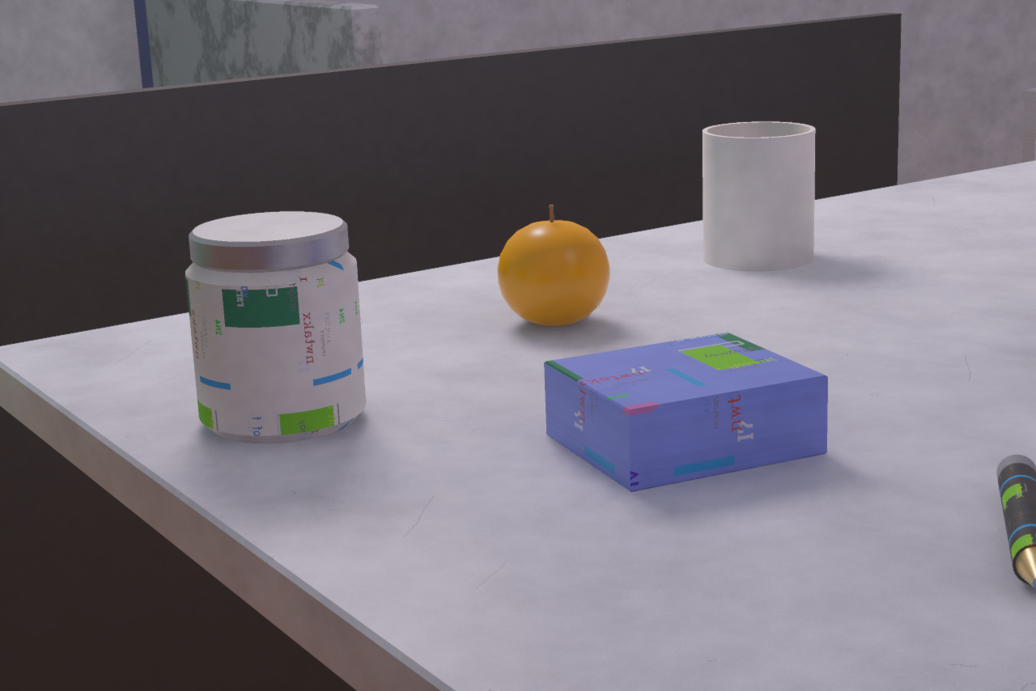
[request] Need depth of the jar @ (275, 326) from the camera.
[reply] 76.5 cm
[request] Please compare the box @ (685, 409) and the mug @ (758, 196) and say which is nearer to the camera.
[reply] The box
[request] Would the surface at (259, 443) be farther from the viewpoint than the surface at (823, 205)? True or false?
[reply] False
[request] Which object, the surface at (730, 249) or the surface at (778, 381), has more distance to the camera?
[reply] The surface at (730, 249)
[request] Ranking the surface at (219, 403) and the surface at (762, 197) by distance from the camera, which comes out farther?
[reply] The surface at (762, 197)
